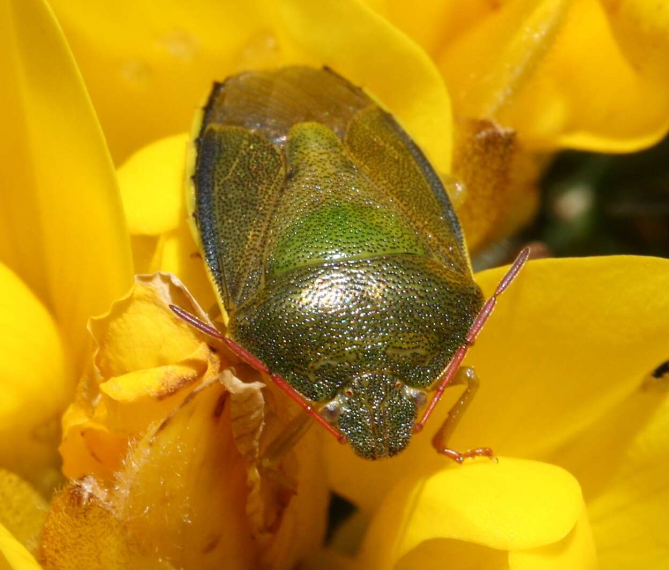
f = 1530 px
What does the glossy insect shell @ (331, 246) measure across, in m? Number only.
0.007
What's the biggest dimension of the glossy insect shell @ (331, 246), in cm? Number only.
1.1
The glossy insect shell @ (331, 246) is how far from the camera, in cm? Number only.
4.1
